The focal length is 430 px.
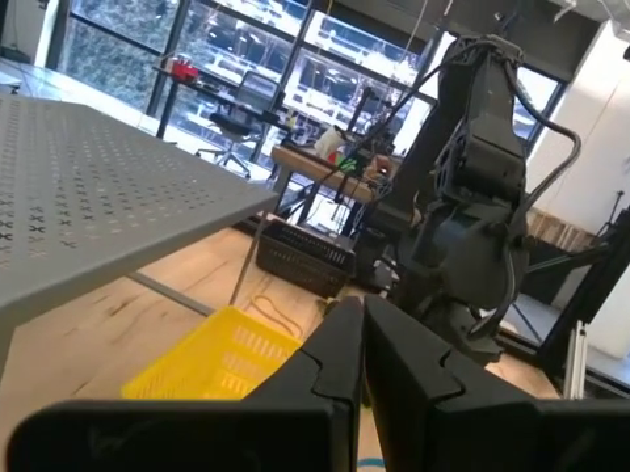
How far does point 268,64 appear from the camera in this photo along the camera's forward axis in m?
3.93

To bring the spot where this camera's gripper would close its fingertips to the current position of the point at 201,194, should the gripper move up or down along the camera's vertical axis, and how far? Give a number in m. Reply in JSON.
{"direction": "up", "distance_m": 0.052}

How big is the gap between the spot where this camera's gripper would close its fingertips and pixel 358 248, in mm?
640

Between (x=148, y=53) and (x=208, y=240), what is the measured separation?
4.09 metres

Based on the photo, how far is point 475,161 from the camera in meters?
0.37

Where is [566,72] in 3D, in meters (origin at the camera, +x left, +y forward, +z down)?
(-2.303, 3.808, -1.496)

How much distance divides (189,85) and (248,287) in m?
3.93

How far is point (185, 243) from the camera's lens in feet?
0.85

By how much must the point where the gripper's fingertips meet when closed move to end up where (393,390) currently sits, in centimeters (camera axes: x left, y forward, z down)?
(-0.1, -3.1, 0.8)

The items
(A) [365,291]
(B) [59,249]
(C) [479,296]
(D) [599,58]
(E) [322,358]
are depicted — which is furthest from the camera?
(D) [599,58]

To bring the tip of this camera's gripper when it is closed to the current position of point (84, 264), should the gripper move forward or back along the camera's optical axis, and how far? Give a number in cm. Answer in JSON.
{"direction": "forward", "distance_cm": 6.7}

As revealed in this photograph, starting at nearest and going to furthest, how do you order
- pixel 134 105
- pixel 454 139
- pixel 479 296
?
pixel 479 296 < pixel 454 139 < pixel 134 105

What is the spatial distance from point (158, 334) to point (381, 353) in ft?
1.19

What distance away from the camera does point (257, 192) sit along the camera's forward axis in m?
0.41

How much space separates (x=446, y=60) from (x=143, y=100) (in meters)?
4.22

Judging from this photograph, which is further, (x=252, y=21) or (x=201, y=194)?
(x=252, y=21)

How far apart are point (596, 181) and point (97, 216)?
15.159 ft

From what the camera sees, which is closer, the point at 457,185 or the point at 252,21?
the point at 457,185

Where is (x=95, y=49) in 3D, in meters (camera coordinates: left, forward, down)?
(2.128, 4.161, -1.811)

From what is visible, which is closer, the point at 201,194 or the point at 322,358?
the point at 322,358

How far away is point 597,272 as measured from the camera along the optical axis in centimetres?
67.2

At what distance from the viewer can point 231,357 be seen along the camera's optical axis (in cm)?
38.5

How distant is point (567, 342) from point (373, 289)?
0.34 m

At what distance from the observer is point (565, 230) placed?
401.6 centimetres

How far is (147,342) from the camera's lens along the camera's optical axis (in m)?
0.39

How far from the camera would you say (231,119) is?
404.3 cm

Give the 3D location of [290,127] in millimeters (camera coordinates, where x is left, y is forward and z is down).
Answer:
(225, 4004, -1013)
